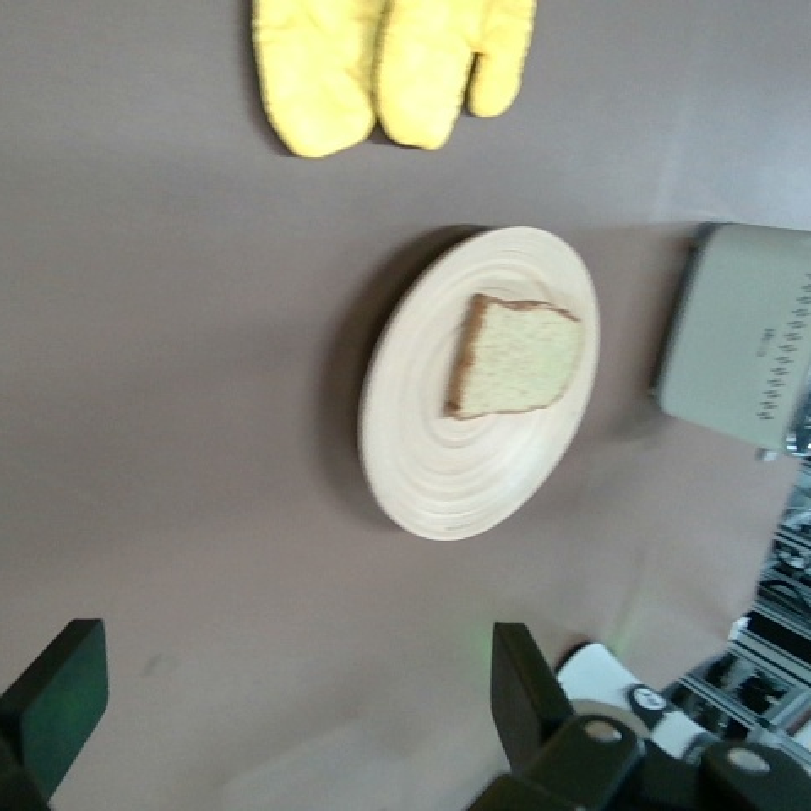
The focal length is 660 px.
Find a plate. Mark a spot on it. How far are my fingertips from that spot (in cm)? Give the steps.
Where the fingertips would meet: at (298, 660), depth ≈ 16.4 cm
Plate: at (448, 477), depth ≈ 63.8 cm
Forward = object depth - fingertip depth = 63.8 - 16.4 = 47.4 cm
Right of the fingertips ≈ 11.6 cm
Down from the fingertips ≈ 0.0 cm
Straight-line distance = sqrt(forward^2 + right^2 + down^2) = sqrt(47.4^2 + 11.6^2 + 0.0^2) = 48.8 cm
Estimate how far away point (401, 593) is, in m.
0.696
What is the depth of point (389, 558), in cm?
66.5
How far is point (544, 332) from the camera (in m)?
0.617
